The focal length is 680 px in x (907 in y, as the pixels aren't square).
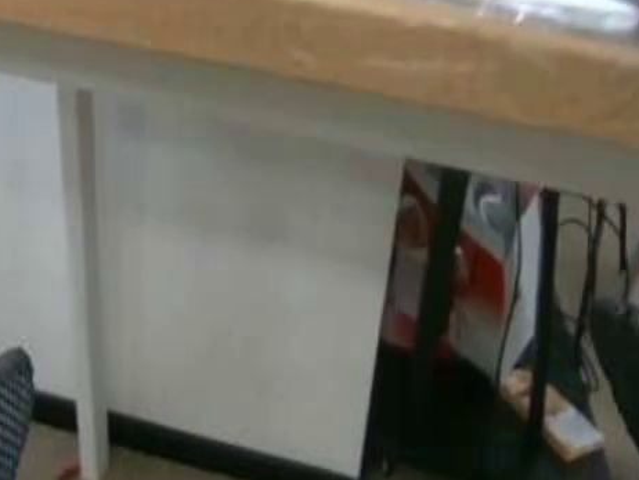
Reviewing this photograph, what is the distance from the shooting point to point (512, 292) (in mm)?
1147

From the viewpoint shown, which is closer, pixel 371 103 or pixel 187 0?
pixel 187 0

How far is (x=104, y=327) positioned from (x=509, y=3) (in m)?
0.935

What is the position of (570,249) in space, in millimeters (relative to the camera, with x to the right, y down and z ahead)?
(700, 26, 1955)

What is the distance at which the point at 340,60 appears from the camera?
0.753ft

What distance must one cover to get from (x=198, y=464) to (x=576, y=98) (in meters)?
0.999

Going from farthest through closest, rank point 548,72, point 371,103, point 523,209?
point 523,209 > point 371,103 > point 548,72

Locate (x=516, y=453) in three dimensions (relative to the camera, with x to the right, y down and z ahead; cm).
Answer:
(33.9, 27.9, 118.1)

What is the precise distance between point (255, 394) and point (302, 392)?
0.077m

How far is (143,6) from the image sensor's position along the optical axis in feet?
0.760

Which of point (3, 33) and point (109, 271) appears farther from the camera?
point (109, 271)

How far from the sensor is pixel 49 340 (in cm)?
109.3

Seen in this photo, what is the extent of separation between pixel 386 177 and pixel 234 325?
29.4 cm

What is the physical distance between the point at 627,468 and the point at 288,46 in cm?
131.5

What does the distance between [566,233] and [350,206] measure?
49.93 inches

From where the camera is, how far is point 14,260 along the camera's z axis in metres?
1.052

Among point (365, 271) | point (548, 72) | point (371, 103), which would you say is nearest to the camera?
point (548, 72)

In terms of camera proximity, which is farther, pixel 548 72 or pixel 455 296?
pixel 455 296

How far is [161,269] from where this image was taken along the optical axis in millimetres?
1022

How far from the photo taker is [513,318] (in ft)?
3.833

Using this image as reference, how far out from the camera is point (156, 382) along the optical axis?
3.571ft

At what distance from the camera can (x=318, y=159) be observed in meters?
0.943

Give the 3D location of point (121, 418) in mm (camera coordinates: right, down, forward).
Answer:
(-339, 231, 1113)
